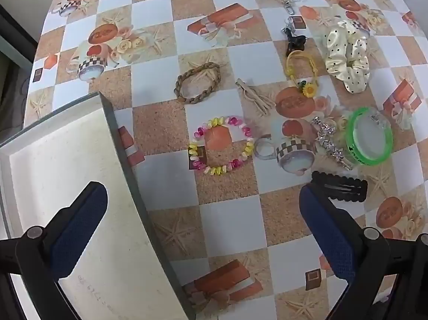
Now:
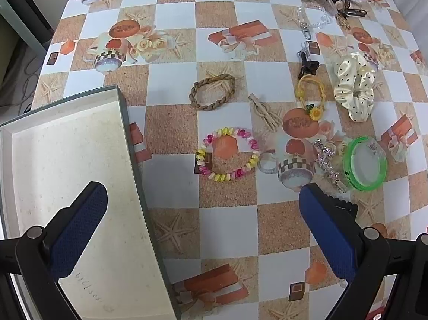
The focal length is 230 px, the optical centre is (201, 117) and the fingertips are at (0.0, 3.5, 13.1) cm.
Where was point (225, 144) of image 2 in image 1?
[217, 135]
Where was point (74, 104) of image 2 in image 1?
[62, 116]
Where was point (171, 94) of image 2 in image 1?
[156, 92]
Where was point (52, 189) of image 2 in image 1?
[53, 206]
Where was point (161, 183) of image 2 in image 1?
[157, 184]
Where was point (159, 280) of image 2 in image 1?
[167, 286]
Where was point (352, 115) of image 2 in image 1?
[348, 86]
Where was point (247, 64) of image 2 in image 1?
[231, 49]
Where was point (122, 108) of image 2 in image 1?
[108, 114]
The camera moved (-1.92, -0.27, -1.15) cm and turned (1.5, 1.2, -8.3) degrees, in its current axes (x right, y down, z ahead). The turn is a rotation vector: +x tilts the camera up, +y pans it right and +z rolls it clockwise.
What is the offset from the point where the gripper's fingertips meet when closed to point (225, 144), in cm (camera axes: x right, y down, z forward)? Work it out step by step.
Same point in image 1: (217, 135)
Lens distortion: small
Corrected for the turn = (217, 135) rotated by (-1.5, -1.2, 8.3) degrees = (209, 143)
Parallax in x = 209 − 225 = -16 px
Pixels from centre = 209 − 201 = 8 px
Depth = (focal length × move right − pixels from centre × move ahead) ÷ parallax = (230 × (-1.92) − 8 × (-1.15)) ÷ (-16) = (-441.6 − (-9.2)) ÷ (-16) = -432.4 ÷ (-16) = 27.0 cm
Right of the camera = (x − centre x) × depth ÷ focal length = (225 − 201) × 27.0 ÷ 230 = 2.8 cm
Down from the camera = (y − centre y) × depth ÷ focal length = (144 − 117) × 27.0 ÷ 230 = 3.2 cm
Offset = (right, down, depth) − fingertips = (2.8, 3.2, 27.0) − (0.0, 3.5, 13.1) = (2.8, -0.3, 13.9) cm
Between the fingers? no
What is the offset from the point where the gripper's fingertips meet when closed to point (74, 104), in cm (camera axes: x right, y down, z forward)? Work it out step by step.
Same point in image 1: (62, 116)
Lens distortion: too large to triangulate
Depth ≈ 27.1 cm
Right of the camera ≈ -16.9 cm
Down from the camera ≈ -1.8 cm
Offset = (right, down, depth) − fingertips = (-16.9, -1.8, 27.1) − (0.0, 3.5, 13.1) = (-16.9, -5.3, 14.0) cm
Between the fingers? no
